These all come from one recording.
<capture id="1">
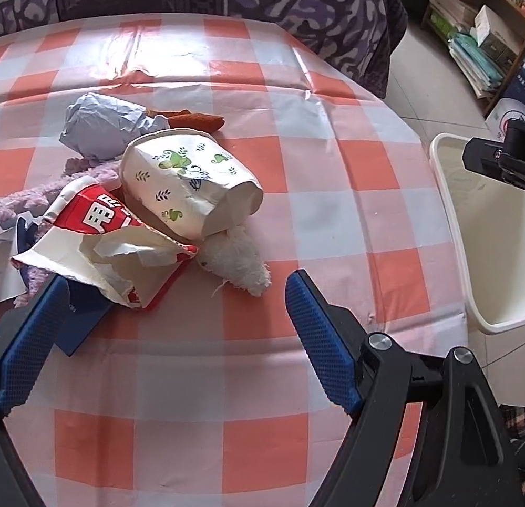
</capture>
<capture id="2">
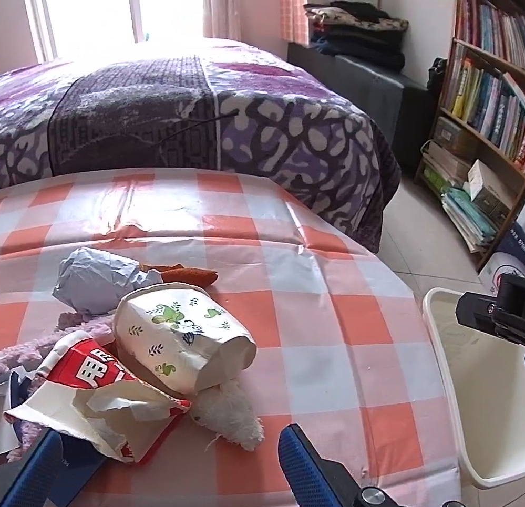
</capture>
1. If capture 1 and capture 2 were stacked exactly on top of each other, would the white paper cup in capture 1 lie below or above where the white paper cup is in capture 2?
Above
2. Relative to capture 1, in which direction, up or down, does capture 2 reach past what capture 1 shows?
Up
